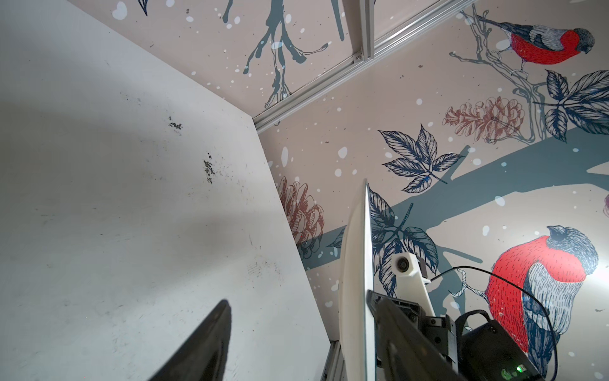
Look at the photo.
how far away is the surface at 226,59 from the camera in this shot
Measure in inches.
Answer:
The depth is 19.9 in.
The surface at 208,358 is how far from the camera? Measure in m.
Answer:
The surface at 208,358 sits about 0.073 m away.
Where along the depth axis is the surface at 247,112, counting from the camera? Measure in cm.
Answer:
Approximately 71.8 cm.
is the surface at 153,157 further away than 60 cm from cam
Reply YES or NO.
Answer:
NO
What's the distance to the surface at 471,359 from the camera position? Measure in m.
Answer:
The depth is 0.269 m.
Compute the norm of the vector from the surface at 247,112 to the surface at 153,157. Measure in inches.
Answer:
Estimated: 17.4 in.
